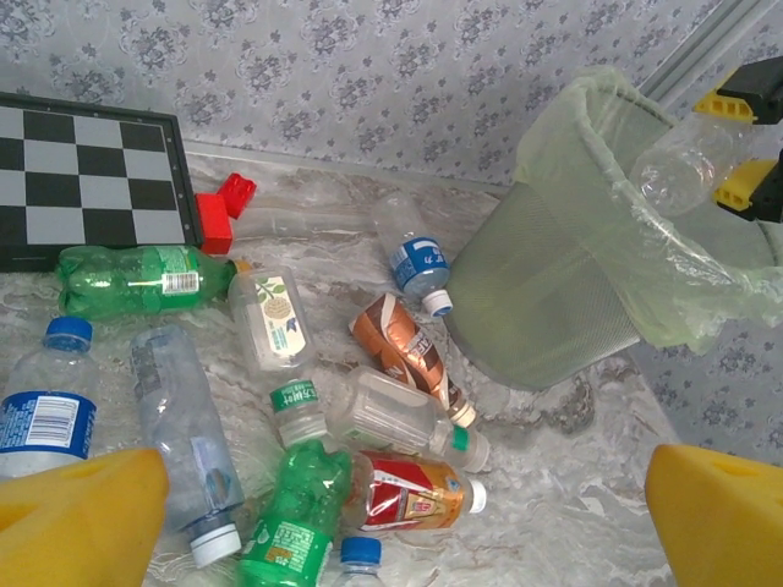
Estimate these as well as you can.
Between saying the white cap located at (218, 543) is on the photo's right and saying it is on the photo's left, which is the mistake, the second or the first?
Options: the second | the first
-> the first
For a person standing where the camera is and facing the same way, which hand, left or right, is nearer to the green bottle located at (142, 280)?
Options: right | left
-> left
